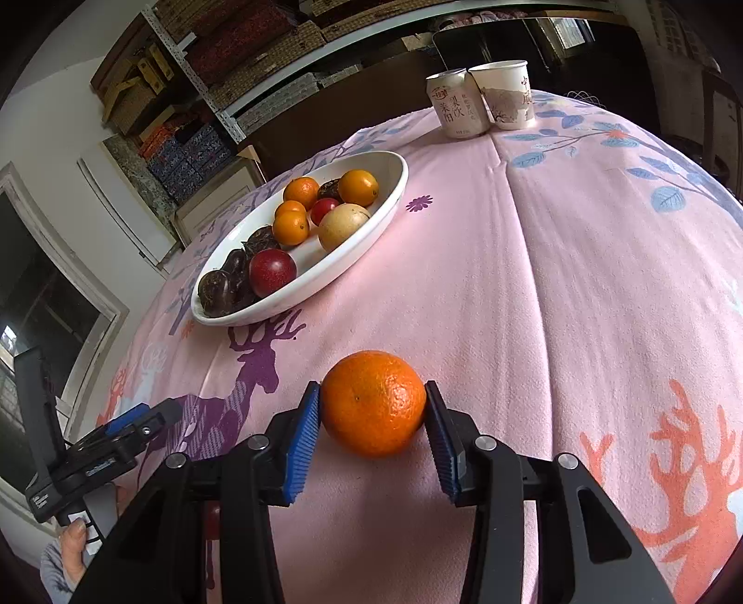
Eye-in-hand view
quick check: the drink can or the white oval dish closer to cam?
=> That's the white oval dish.
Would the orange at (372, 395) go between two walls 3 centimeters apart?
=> no
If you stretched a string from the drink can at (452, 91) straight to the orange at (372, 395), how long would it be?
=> Just about 33.7 centimeters.
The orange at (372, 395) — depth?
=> It's about 10.0 centimeters away.
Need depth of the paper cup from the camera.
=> About 23.5 centimeters.
